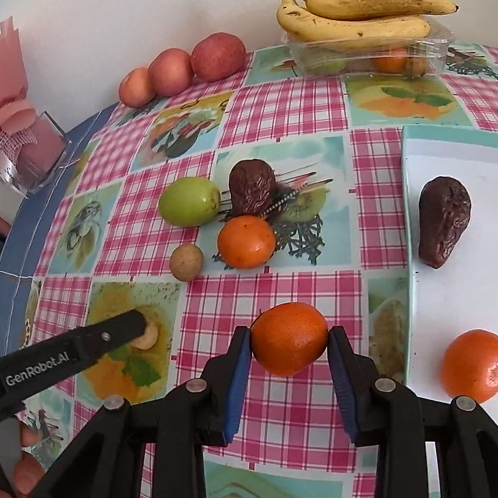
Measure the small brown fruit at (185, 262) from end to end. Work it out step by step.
Real span ≈ 2.6 cm
Edges: (180, 280), (192, 243)
Apparent span = √((192 − 180)² + (280 − 243)²) = 39 px
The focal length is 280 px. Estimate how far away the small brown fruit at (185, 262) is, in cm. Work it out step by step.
Depth = focal length × real span ÷ apparent span = 280 × 2.6 ÷ 39 = 18.7 cm
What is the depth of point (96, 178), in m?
0.29
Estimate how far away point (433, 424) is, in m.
0.06
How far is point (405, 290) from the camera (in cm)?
15.3
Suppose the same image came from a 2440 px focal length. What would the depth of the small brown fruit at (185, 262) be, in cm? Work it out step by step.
Depth = focal length × real span ÷ apparent span = 2440 × 2.6 ÷ 39 = 162.7 cm
